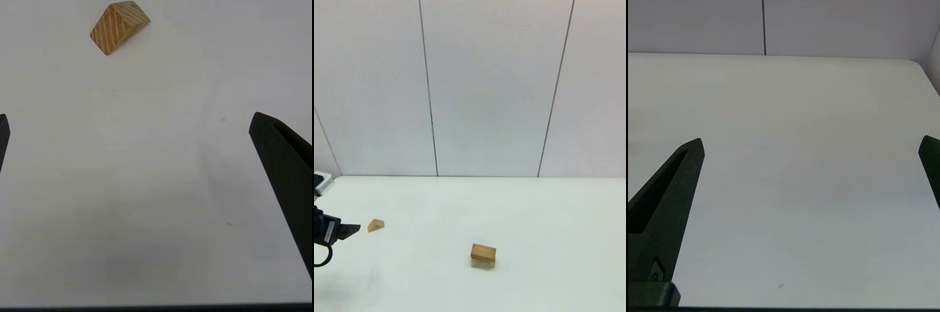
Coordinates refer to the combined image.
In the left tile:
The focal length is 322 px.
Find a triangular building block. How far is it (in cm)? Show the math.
Pixel: (119, 26)
Edge pixels: (94, 42), (138, 6)
Size in the image = sqrt((138 - 94)**2 + (42 - 6)**2) = 57 px
Real size ~ 4.7 cm
Distance from the camera = focal length * real size / size in the image = 322 * 4.7 / 57 = 26.6 cm
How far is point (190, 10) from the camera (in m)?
0.27
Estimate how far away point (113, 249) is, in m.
0.26
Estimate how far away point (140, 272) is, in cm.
25.2
